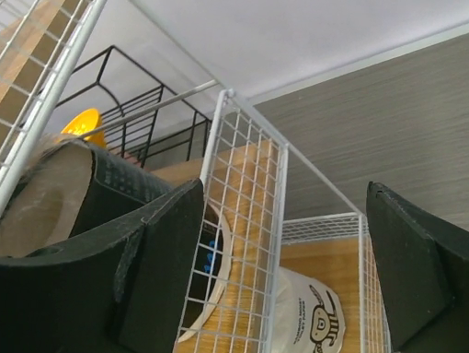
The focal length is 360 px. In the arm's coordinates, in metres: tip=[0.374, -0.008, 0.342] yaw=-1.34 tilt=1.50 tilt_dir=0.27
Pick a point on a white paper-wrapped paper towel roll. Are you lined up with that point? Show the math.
White paper-wrapped paper towel roll: at (309, 321)
Going straight down, the gripper lands at: (441, 316)
Offset right in the picture ≈ -0.108 m
Offset up in the picture ≈ -0.009 m
Picture right, in the arm's axes = (cos(yaw), sin(yaw)) = (cos(-1.34), sin(-1.34)) = (0.229, -0.973)
Picture up, in the arm's axes = (-sin(yaw), cos(yaw)) = (0.973, 0.229)
Move = offset right * picture right + offset up * picture up = -0.108 * (0.229, -0.973) + (-0.009) * (0.973, 0.229) = (-0.033, 0.103) m
Target = tip + move = (0.374, -0.008) + (-0.033, 0.103) = (0.341, 0.095) m
Length of the move = sqrt((-0.033)^2 + 0.103^2) = 0.108 m
Lined up (within 0.02 m)? 0.108 >= 0.02, so no
